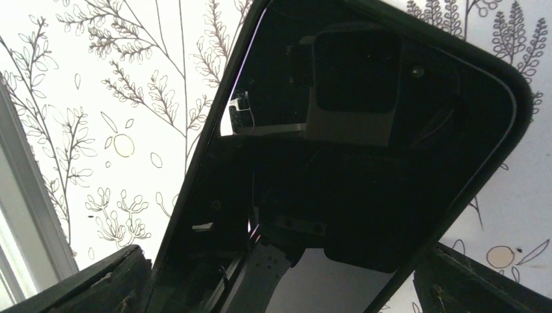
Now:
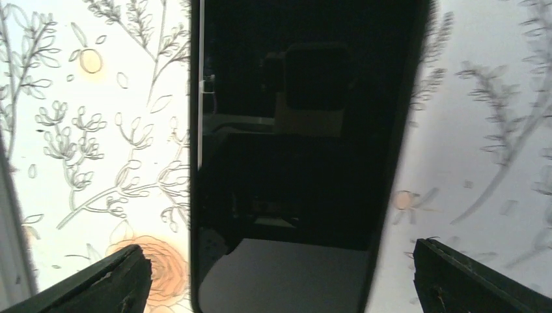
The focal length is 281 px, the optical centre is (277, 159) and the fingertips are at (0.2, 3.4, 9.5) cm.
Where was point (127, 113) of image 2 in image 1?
[165, 192]
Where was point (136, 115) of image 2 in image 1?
[175, 193]
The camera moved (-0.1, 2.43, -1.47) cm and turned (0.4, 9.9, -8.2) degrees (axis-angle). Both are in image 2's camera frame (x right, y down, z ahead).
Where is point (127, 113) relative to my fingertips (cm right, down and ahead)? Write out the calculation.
Match in image 1: (165, 192)
Lens distortion: small
Corrected for the turn = (165, 192) rotated by (-0.4, -9.9, 8.2) degrees = (100, 176)
Parallax in y = 176 - 113 = 63 px
Pixels from centre = 176 - 159 = 17 px
Depth = (focal length * move down - pixels from centre * move ahead) / parallax = (281 * 2.43 - 17 * (-1.47)) / 63 = (682.83 - (-24.99)) / 63 = 707.82 / 63 = 11.2 cm
Right of the camera = (x - centre x) * depth / focal length = (127 - 277) * 11.2 / 281 = -6.0 cm
Down from the camera = (y - centre y) * depth / focal length = (113 - 159) * 11.2 / 281 = -1.8 cm
Offset = (right, down, depth) - fingertips = (-6.0, -1.8, 11.2) - (0.2, 3.4, 9.5) = (-6.2, -5.2, 1.7) cm
Would the fingertips close on that exact spot? no
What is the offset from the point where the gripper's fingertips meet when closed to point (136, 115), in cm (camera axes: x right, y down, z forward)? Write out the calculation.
Match in image 1: (175, 193)
Lens distortion: small
Corrected for the turn = (175, 193) rotated by (-0.4, -9.9, 8.2) degrees = (111, 178)
Parallax in y = 178 - 115 = 63 px
Pixels from centre = 178 - 159 = 19 px
Depth = (focal length * move down - pixels from centre * move ahead) / parallax = (281 * 2.43 - 19 * (-1.47)) / 63 = (682.83 - (-27.93)) / 63 = 710.76 / 63 = 11.3 cm
Right of the camera = (x - centre x) * depth / focal length = (136 - 277) * 11.3 / 281 = -5.7 cm
Down from the camera = (y - centre y) * depth / focal length = (115 - 159) * 11.3 / 281 = -1.8 cm
Offset = (right, down, depth) - fingertips = (-5.7, -1.8, 11.3) - (0.2, 3.4, 9.5) = (-5.9, -5.2, 1.8) cm
Would the fingertips close on that exact spot? no
